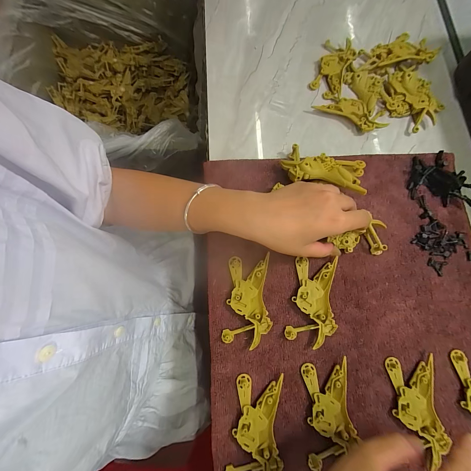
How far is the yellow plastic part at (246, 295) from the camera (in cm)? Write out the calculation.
Opposite edges: (261, 260), (252, 350)
Real size ~ 10.6 cm
Size in the image = sqrt((261 - 252)**2 + (350 - 260)**2) = 90 px
Focal length ~ 240 px
Distance from the camera = focal length * real size / size in the image = 240 * 10.6 / 90 = 28.3 cm
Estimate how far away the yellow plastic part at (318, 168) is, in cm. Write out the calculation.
Opposite edges: (280, 160), (360, 180)
Real size ~ 10.2 cm
Size in the image = sqrt((360 - 280)**2 + (180 - 160)**2) = 82 px
Distance from the camera = focal length * real size / size in the image = 240 * 10.2 / 82 = 29.9 cm
